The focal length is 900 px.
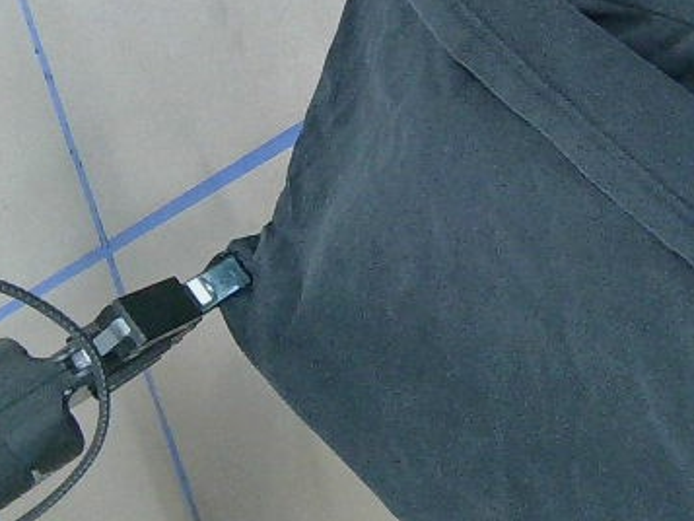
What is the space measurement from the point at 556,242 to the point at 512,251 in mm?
26

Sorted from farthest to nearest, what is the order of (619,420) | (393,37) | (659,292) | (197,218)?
(197,218) > (393,37) > (619,420) > (659,292)

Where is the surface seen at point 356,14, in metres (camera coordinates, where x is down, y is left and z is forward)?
(-0.127, -0.005, 0.462)

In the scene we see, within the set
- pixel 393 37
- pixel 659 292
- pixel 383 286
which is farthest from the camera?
pixel 383 286

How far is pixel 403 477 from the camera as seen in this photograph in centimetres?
51.5

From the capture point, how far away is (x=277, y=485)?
619mm

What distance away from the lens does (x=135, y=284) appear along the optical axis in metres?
0.697

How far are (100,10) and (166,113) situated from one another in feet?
0.325

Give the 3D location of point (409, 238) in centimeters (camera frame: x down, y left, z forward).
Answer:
(-1.2, -3.3, 47.4)

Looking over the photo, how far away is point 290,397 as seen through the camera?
57.7 cm

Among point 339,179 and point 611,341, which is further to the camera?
point 339,179

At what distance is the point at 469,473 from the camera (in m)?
0.476

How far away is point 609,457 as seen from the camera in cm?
40.9

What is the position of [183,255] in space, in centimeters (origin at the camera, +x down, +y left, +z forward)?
(-0.4, 11.2, 64.0)

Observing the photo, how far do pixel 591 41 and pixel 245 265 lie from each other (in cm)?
27.8

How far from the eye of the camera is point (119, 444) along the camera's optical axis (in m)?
0.767

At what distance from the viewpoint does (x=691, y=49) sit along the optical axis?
1.119 ft

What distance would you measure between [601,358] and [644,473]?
5.5 cm

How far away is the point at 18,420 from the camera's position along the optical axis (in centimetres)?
45.5

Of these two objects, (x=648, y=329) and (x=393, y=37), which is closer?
(x=648, y=329)

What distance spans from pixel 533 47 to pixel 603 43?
0.034 metres

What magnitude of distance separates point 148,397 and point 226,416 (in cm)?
9.9

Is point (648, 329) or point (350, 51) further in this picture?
point (350, 51)
